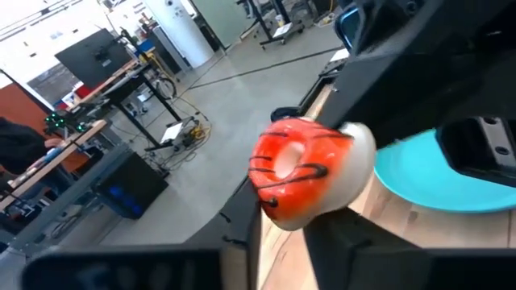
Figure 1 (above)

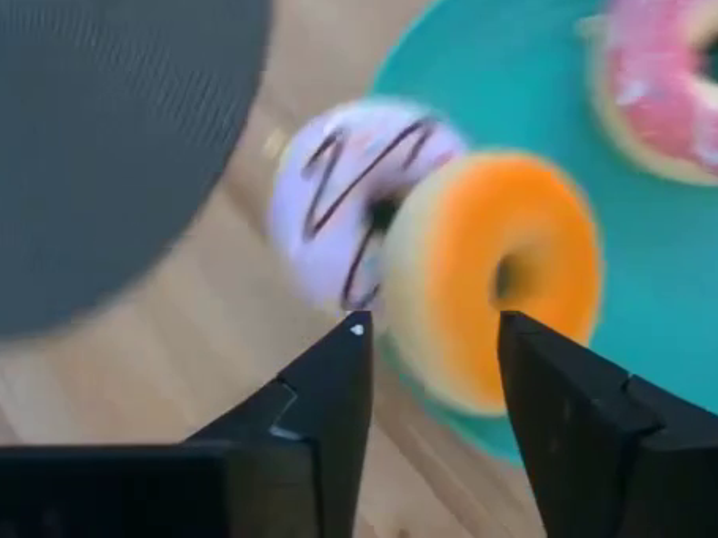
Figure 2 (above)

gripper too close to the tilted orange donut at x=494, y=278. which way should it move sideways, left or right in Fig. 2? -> Left
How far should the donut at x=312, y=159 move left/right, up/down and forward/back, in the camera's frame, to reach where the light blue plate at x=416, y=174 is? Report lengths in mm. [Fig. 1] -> Right by 188 millimeters, down by 31 millimeters, forward by 259 millimeters
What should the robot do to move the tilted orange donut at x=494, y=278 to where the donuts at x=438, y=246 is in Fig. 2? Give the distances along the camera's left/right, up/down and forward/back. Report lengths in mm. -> Left by 17 millimeters, up by 9 millimeters, back by 13 millimeters
